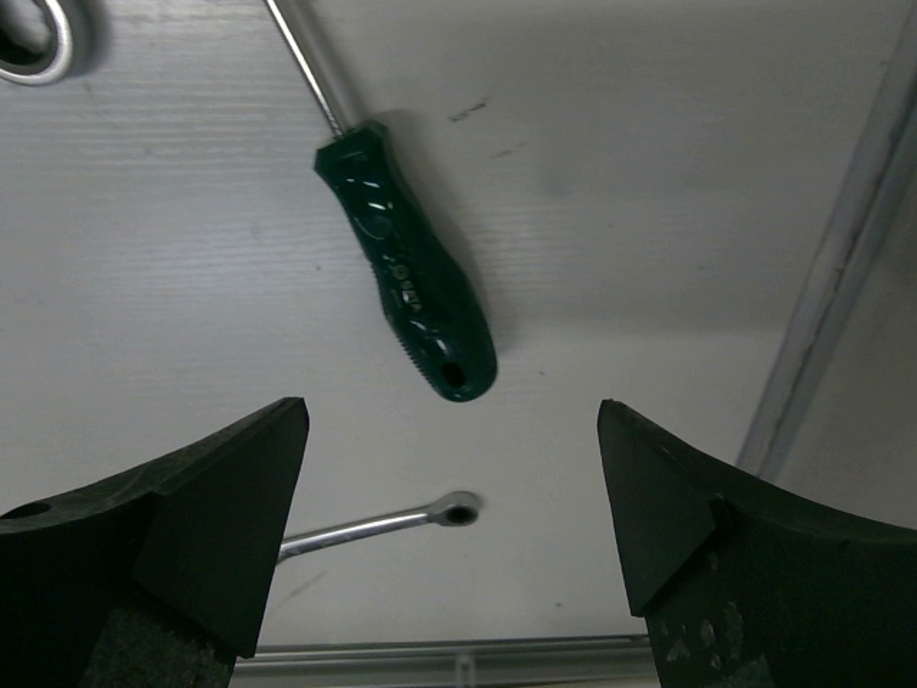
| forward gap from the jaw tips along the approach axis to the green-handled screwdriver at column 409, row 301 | 40 mm |
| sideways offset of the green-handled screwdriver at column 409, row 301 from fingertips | left by 14 mm |
